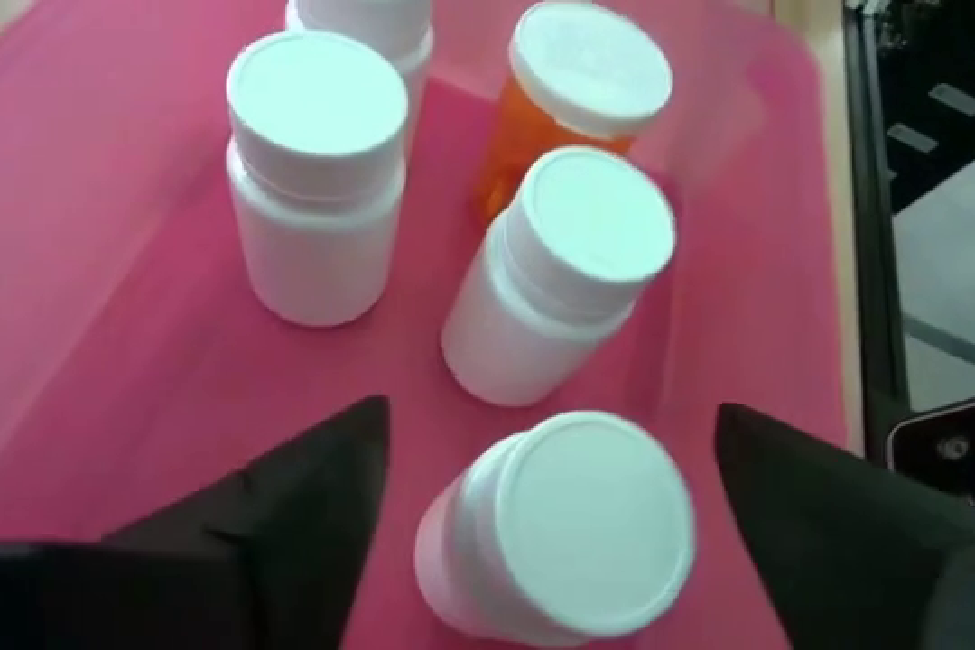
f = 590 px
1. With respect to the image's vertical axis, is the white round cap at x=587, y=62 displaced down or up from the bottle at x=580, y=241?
up
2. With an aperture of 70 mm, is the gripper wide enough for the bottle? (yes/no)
yes
